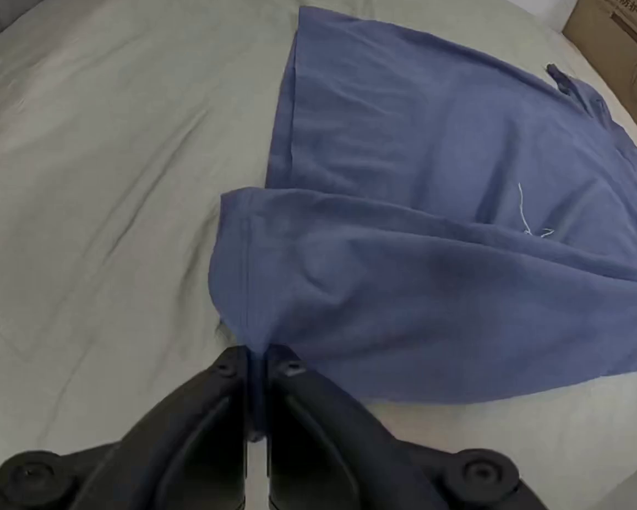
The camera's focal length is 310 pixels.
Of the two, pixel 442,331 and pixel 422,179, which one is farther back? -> pixel 422,179
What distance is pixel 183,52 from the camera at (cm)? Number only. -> 22.3
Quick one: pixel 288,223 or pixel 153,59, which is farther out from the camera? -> pixel 153,59
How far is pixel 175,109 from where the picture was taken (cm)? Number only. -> 19.1
